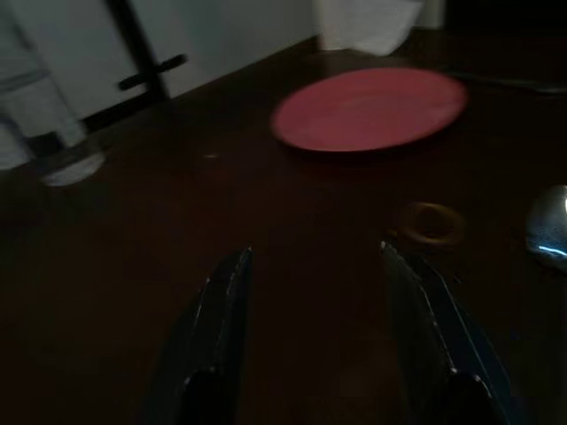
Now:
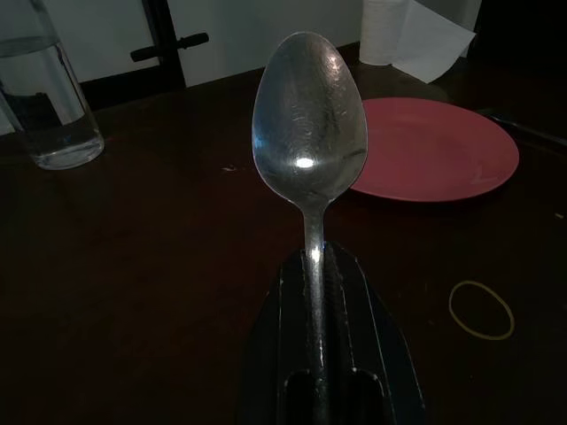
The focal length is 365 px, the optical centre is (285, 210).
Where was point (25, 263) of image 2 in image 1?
[51, 257]
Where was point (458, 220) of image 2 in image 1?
[407, 160]
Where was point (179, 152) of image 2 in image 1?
[167, 153]
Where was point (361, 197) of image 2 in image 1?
[324, 158]
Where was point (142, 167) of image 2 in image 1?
[137, 170]
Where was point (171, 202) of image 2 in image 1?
[164, 191]
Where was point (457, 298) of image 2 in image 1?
[405, 217]
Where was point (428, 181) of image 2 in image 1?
[381, 135]
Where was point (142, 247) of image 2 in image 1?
[144, 228]
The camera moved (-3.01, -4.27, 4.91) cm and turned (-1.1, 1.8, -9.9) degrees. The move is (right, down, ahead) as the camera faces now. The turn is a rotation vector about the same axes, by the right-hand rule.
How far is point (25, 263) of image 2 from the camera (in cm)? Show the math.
In image 1: (51, 257)
Lens distortion: small
Without the rotation = (51, 257) rotated by (1.1, -1.8, 9.9) degrees = (31, 208)
Disparity in y = 208 - 263 = -55 px
Pixels from centre = 208 - 210 = -2 px
Depth = (focal length · move down - pixels from centre · move ahead) / disparity = (365 · (-4.27) - (-2) · 4.91) / (-55) = (-1558.55 - (-9.82)) / (-55) = -1548.73 / (-55) = 28.2 cm
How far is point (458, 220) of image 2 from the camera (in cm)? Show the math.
In image 1: (407, 160)
Lens distortion: small
Without the rotation = (407, 160) rotated by (1.1, -1.8, 9.9) degrees = (402, 174)
Disparity in x = 402 - 458 = -56 px
Pixels from centre = 402 - 285 = 117 px
Depth = (focal length · move right - pixels from centre · move ahead) / disparity = (365 · (-3.01) - 117 · 4.91) / (-56) = (-1098.65 - 574.47) / (-56) = -1673.12 / (-56) = 29.9 cm
